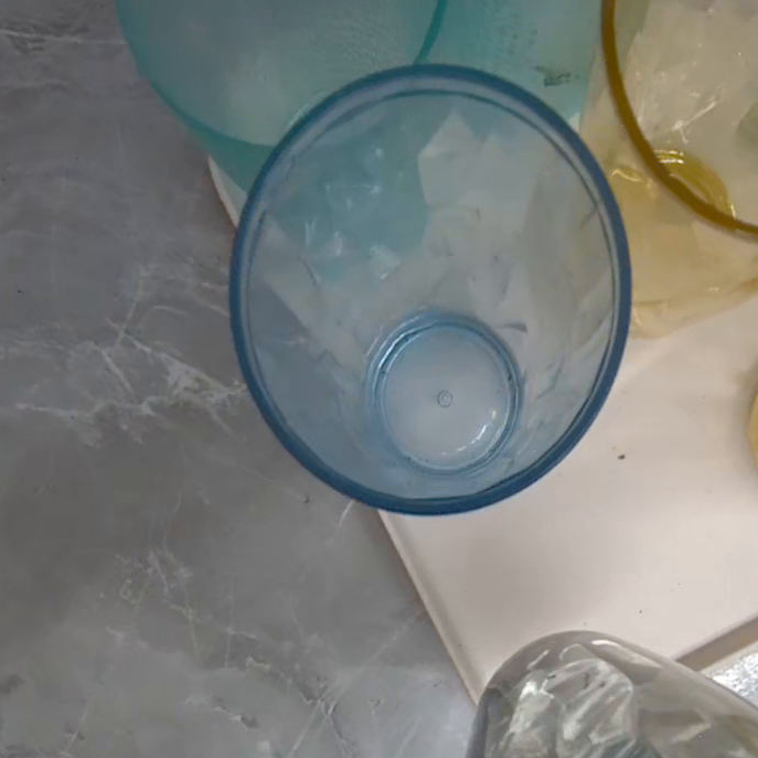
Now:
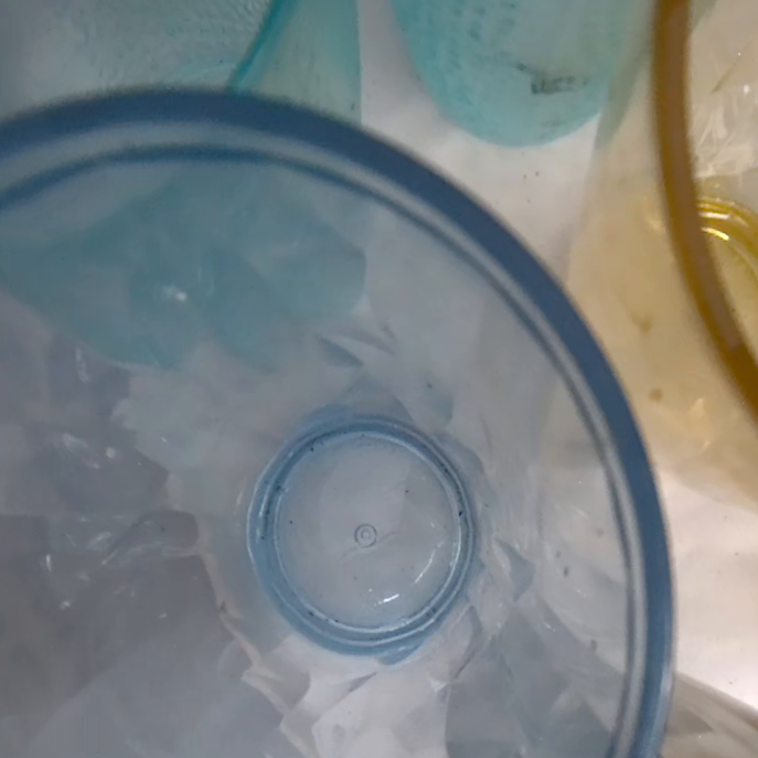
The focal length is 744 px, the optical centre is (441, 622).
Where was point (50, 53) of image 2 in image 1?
[322, 65]
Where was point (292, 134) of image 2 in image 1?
[457, 75]
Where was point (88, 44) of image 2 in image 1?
[340, 59]
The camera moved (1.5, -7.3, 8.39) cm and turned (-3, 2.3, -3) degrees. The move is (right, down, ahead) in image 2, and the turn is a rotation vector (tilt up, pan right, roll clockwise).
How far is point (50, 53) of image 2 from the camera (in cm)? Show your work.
In image 1: (322, 65)
Lens distortion: small, but non-square pixels can throw off triangulation
Depth by eye ≈ 8.1 cm
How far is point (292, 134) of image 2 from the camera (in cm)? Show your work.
In image 1: (457, 75)
Lens distortion: small, but non-square pixels can throw off triangulation
Depth by eye ≈ 5.9 cm
